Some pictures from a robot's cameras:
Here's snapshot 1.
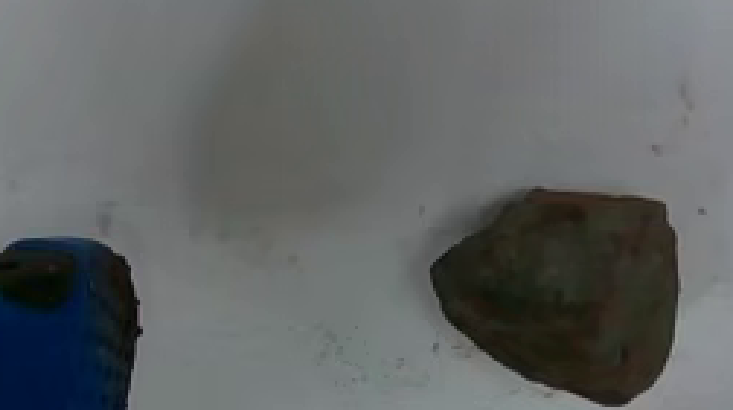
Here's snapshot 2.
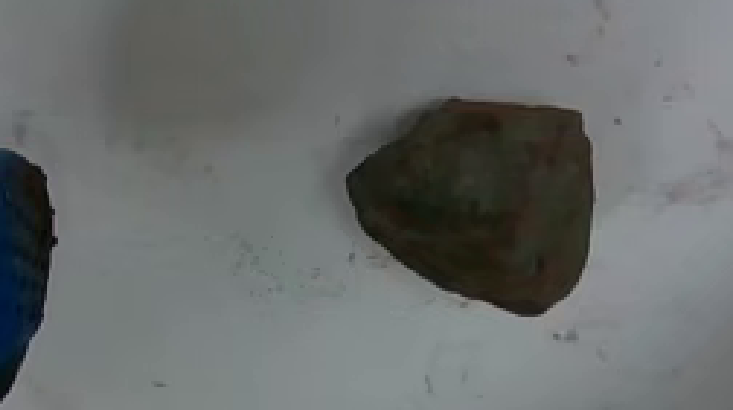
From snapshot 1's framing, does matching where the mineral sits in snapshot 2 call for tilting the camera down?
Yes
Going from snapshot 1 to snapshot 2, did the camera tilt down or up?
Down
